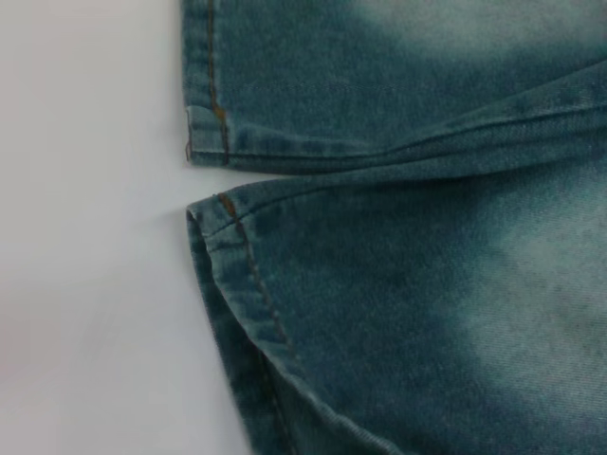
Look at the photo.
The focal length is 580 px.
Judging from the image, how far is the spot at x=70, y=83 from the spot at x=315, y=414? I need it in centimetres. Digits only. 19.0
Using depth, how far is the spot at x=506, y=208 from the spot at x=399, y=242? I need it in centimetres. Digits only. 4.8
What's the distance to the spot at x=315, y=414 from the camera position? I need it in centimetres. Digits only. 23.1
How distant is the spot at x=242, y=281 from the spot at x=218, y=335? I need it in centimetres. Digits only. 2.4
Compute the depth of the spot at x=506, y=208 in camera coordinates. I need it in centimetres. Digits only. 24.9
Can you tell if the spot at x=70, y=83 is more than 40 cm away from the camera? Nope.
